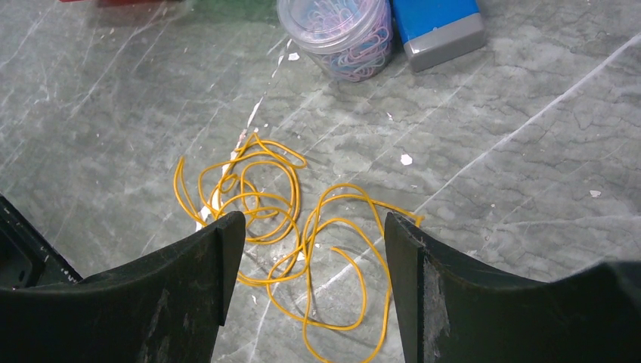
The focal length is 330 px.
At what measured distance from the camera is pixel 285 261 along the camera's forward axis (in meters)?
0.23

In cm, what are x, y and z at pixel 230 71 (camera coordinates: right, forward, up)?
(-7.5, 25.8, 8.6)

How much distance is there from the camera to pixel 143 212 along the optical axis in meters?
0.28

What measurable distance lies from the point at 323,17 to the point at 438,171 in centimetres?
11.0

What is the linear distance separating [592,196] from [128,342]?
0.21 m

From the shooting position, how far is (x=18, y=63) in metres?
0.37

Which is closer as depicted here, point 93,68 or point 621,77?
point 621,77

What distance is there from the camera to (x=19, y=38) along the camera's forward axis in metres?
0.37

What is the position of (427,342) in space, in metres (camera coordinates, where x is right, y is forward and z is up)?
(0.027, 0.087, -0.043)

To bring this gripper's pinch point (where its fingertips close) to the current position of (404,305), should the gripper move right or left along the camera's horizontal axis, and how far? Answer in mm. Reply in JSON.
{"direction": "right", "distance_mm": 32}

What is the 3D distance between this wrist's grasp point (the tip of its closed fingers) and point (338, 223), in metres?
0.07

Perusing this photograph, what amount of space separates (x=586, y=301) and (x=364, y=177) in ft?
0.57

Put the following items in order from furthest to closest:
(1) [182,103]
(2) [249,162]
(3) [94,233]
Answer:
(3) [94,233] > (1) [182,103] > (2) [249,162]

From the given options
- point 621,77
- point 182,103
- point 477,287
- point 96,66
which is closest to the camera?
point 477,287

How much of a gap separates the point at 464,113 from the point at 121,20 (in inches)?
12.75

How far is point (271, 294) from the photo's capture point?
0.742ft

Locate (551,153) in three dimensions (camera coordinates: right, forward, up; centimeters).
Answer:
(12.2, 17.6, 1.4)

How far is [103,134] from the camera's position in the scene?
304 mm

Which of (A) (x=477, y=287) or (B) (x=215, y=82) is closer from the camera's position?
(A) (x=477, y=287)

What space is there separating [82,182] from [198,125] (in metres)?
0.14

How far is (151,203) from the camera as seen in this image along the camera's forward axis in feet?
0.90

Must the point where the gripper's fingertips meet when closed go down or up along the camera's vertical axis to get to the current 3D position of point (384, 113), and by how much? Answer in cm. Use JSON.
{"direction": "up", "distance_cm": 6.2}

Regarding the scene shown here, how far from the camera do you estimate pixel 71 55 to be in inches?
13.14

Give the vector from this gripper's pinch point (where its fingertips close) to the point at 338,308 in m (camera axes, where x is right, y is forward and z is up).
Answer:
(0.013, 0.059, -0.063)

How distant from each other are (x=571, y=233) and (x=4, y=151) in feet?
1.71

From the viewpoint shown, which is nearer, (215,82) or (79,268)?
(215,82)

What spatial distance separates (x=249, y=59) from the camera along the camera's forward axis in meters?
0.25
